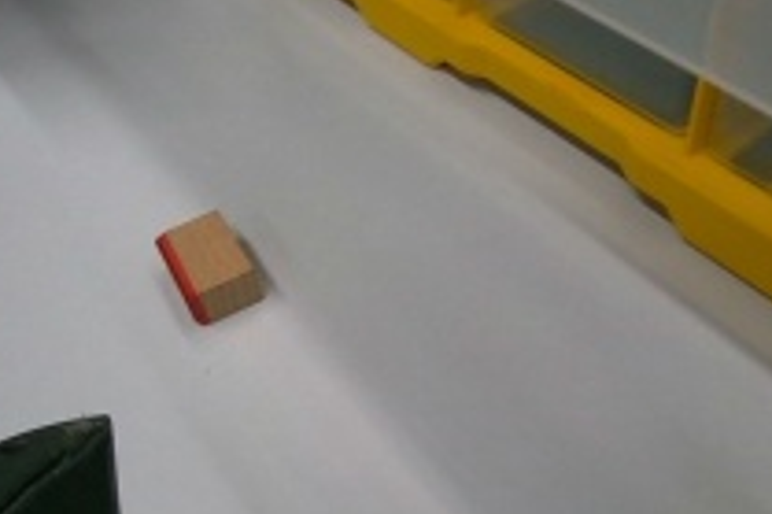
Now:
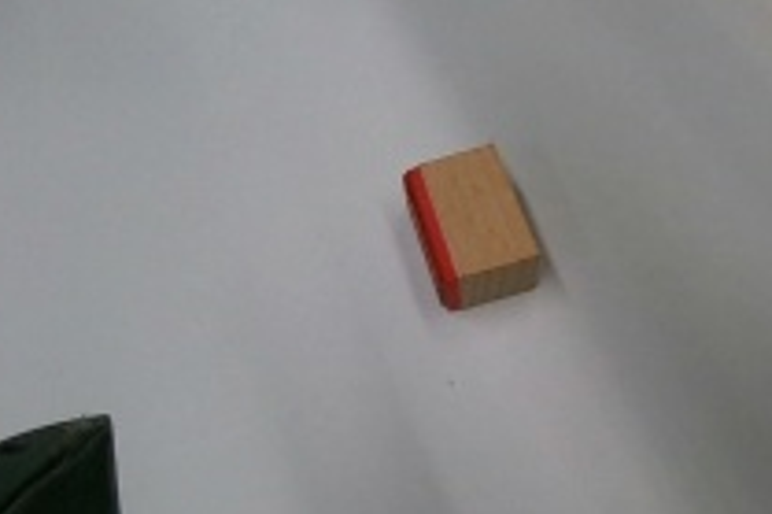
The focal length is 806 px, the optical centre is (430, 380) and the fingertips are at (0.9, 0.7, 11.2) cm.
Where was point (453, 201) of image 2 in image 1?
[191, 249]
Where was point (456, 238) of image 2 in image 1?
[195, 271]
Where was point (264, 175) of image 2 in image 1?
[53, 262]
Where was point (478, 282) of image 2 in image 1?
[216, 297]
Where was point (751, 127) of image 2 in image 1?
[405, 173]
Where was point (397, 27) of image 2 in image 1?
[142, 150]
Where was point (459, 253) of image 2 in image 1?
[198, 279]
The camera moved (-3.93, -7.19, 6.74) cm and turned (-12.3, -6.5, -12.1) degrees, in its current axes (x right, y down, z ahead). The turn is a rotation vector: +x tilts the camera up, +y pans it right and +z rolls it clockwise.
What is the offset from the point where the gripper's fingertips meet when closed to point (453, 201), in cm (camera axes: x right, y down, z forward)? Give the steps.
In image 1: (191, 249)
Lens distortion: small
Corrected for the turn = (191, 249) rotated by (12.3, 6.5, 12.1) degrees = (327, 28)
Parallax in y = 28 - 201 = -173 px
Pixels from centre = 28 - 380 = -352 px
Depth = (focal length * move down - pixels from centre * move ahead) / parallax = (806 * (-7.19) - (-352) * 6.74) / (-173) = (-5795.14 - (-2372.48)) / (-173) = -3422.66 / (-173) = 19.8 cm
Right of the camera = (x - centre x) * depth / focal length = (453 - 430) * 19.8 / 806 = 0.6 cm
Down from the camera = (y - centre y) * depth / focal length = (201 - 380) * 19.8 / 806 = -4.4 cm
From the fingertips = (right, down, depth) - fingertips = (0.6, -4.4, 19.8) - (0.9, 0.7, 11.2) = (-0.3, -5.1, 8.6) cm
Between the fingers? no
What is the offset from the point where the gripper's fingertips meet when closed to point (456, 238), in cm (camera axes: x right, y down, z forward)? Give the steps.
In image 1: (195, 271)
Lens distortion: small
Corrected for the turn = (195, 271) rotated by (12.3, 6.5, 12.1) degrees = (328, 53)
Parallax in y = 53 - 238 = -185 px
Pixels from centre = 53 - 380 = -327 px
Depth = (focal length * move down - pixels from centre * move ahead) / parallax = (806 * (-7.19) - (-327) * 6.74) / (-185) = (-5795.14 - (-2203.98)) / (-185) = -3591.16 / (-185) = 19.4 cm
Right of the camera = (x - centre x) * depth / focal length = (456 - 430) * 19.4 / 806 = 0.6 cm
Down from the camera = (y - centre y) * depth / focal length = (238 - 380) * 19.4 / 806 = -3.4 cm
From the fingertips = (right, down, depth) - fingertips = (0.6, -3.4, 19.4) - (0.9, 0.7, 11.2) = (-0.3, -4.1, 8.2) cm
Between the fingers? no
